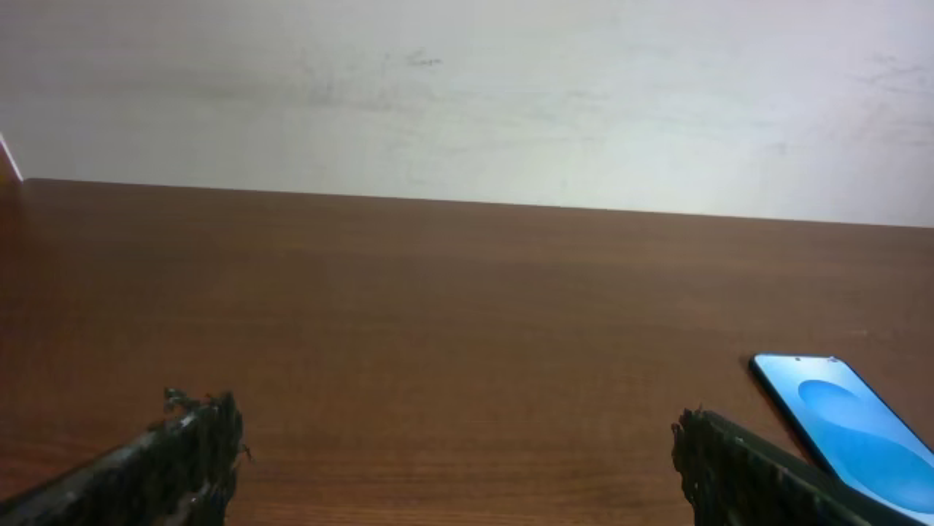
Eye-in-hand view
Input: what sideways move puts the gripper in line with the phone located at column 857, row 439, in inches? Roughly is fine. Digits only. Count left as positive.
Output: -10
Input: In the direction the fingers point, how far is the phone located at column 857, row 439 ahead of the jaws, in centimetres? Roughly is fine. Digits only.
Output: 16
